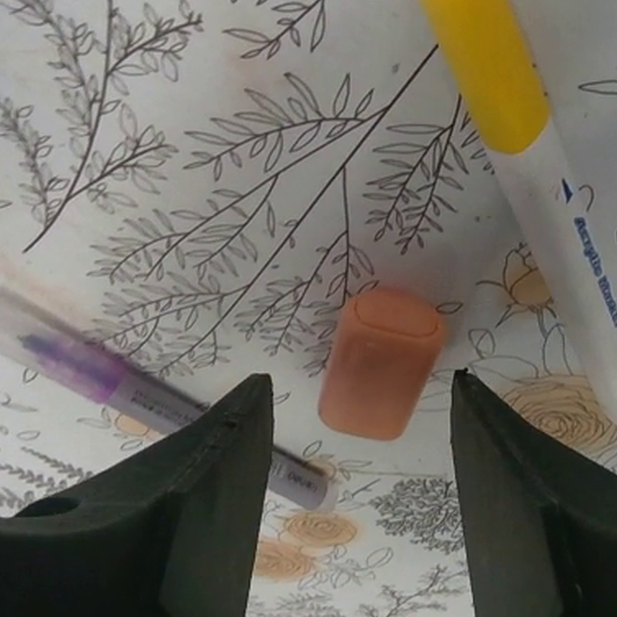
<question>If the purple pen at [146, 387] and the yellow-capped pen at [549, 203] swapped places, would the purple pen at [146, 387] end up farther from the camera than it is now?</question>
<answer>no</answer>
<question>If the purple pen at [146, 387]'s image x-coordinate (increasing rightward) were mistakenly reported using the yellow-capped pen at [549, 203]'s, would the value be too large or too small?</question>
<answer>too large</answer>
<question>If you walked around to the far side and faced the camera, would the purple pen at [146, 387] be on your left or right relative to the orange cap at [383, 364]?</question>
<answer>right</answer>
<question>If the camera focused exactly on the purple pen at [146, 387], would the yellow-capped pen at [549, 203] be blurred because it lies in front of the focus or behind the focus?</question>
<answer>in front of the focus</answer>
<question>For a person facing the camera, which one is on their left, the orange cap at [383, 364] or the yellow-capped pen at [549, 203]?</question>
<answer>the yellow-capped pen</answer>
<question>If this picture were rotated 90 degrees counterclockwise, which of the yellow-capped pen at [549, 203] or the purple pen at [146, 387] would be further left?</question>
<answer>the yellow-capped pen</answer>
